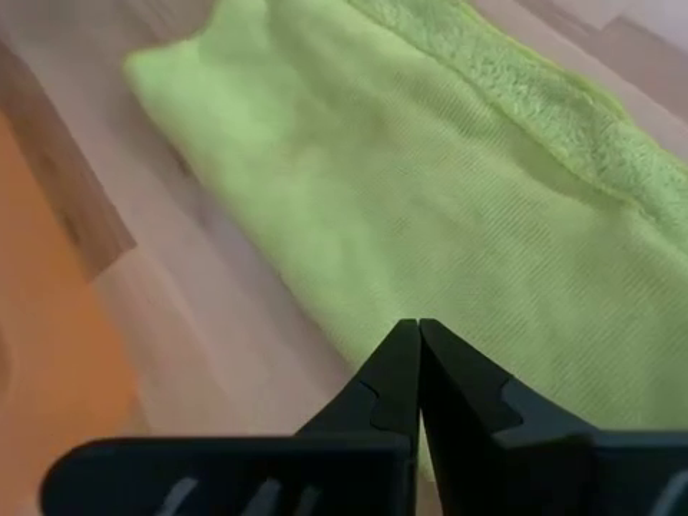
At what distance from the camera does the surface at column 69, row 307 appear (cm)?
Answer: 23.2
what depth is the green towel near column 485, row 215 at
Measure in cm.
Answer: 19.7
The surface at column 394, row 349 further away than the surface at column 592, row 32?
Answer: nope
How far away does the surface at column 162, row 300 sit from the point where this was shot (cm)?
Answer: 22.1
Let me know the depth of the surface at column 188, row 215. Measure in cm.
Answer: 23.3
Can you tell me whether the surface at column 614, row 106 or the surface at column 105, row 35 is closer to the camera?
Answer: surface at column 614, row 106
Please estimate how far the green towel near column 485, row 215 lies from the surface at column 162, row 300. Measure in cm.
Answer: 15.1
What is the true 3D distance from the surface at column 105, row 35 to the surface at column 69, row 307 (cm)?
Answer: 17.1
